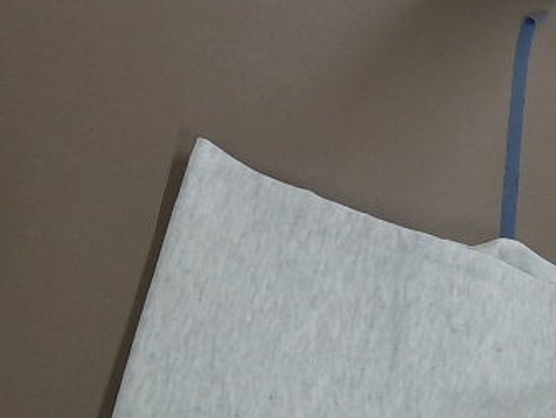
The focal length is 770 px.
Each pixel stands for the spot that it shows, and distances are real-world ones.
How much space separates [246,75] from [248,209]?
67 millimetres

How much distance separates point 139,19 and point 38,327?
0.144m

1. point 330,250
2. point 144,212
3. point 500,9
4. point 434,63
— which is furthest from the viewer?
point 500,9

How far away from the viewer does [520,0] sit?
462 millimetres

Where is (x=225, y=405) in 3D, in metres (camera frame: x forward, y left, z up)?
(0.315, 0.022, -0.081)

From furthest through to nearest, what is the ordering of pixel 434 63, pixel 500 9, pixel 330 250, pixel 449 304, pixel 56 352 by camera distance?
1. pixel 500 9
2. pixel 434 63
3. pixel 449 304
4. pixel 330 250
5. pixel 56 352

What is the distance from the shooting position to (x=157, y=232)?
1.061 ft

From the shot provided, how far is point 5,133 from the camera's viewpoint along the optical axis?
30.5cm

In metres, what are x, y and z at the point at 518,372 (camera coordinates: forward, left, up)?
(0.389, -0.122, -0.083)

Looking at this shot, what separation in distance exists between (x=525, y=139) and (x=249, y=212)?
0.183m

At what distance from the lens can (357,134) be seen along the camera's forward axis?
0.383m

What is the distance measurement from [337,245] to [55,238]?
129mm

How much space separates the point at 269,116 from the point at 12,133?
0.386 feet

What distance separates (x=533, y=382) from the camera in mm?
392

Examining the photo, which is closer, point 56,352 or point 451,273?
point 56,352

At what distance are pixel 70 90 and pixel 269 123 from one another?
9.3cm

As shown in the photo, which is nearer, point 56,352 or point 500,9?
point 56,352

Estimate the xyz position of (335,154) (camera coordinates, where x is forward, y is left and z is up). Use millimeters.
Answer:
(374, -28, 26)

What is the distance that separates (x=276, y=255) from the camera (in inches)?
13.51

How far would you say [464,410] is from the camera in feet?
1.209

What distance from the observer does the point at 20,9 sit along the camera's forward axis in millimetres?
321

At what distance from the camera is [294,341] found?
337 millimetres

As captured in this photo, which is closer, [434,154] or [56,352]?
[56,352]
